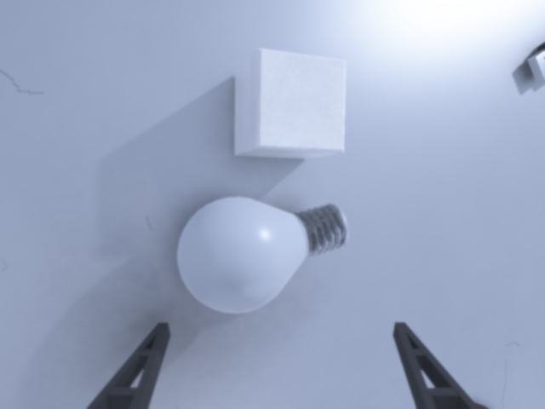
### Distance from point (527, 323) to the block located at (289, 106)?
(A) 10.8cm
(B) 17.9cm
B

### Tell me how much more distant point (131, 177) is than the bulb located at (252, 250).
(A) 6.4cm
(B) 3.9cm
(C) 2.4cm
C

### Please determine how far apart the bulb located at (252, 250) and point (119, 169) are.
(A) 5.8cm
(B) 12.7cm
A

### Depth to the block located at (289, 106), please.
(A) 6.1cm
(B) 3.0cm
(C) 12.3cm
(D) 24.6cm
C

